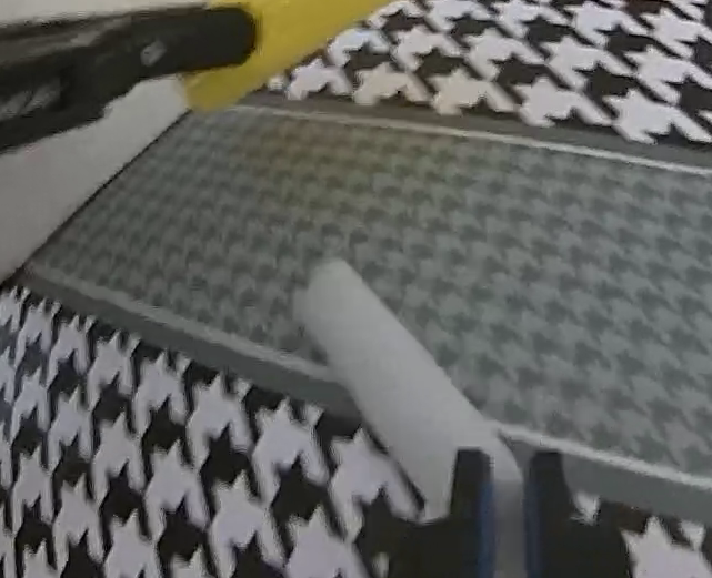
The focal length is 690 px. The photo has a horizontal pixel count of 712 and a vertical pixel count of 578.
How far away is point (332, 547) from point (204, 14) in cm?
14.3

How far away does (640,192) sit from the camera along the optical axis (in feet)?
0.634

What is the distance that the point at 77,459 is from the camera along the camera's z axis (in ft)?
0.619

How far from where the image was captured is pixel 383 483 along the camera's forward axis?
0.157 meters

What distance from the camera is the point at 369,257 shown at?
0.679 feet

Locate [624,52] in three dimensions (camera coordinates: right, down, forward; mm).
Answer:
(104, -96, 245)

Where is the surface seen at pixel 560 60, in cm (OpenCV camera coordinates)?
(7.9, -9.2, 25.3)

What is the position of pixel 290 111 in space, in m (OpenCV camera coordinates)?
(-0.029, -0.073, 0.277)

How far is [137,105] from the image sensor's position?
0.919ft

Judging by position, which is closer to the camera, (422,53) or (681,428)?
(681,428)

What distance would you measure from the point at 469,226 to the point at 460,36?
12.3 centimetres

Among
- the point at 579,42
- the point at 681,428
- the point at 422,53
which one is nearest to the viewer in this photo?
the point at 681,428

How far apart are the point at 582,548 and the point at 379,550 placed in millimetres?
68

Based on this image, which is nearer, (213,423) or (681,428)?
(681,428)

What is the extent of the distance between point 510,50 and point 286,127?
0.097 meters

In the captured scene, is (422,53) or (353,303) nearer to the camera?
(353,303)

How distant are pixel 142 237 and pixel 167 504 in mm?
113

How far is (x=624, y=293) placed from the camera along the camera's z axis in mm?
171

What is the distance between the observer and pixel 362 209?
222 mm

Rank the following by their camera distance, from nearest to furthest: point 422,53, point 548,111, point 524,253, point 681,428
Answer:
point 681,428 → point 524,253 → point 548,111 → point 422,53

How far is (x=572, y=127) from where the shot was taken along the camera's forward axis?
0.222 metres

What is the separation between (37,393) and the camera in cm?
21.2

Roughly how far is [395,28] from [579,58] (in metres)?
0.093
